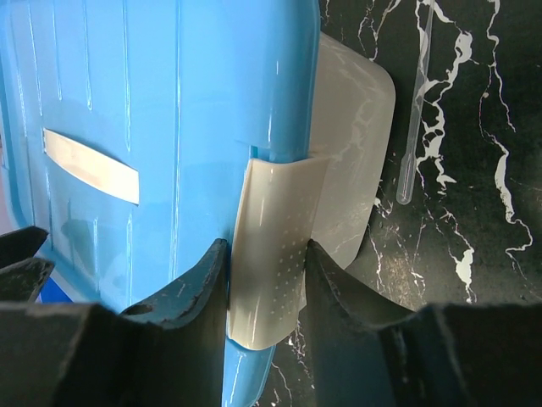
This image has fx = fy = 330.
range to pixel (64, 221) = 0.27m
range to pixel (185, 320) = 0.07m
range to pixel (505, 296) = 0.24m
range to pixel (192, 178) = 0.16m
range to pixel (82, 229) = 0.25m
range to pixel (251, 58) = 0.12m
